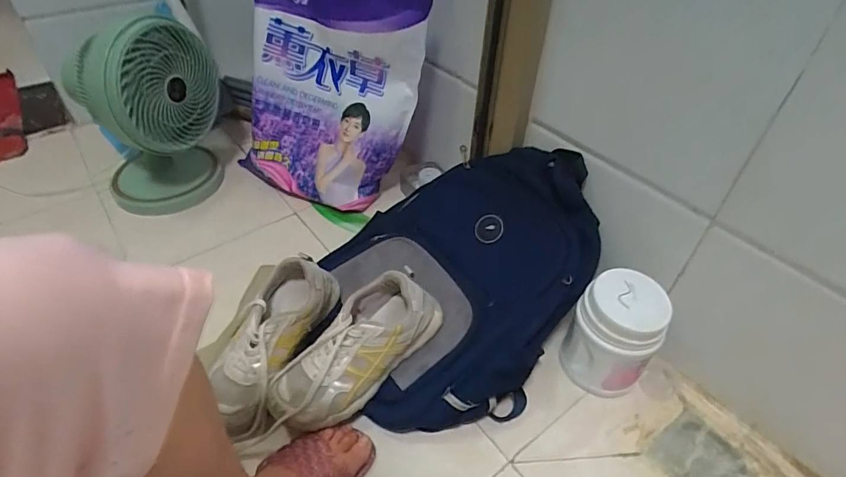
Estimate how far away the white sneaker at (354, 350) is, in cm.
61.5
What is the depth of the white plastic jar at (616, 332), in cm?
63.6
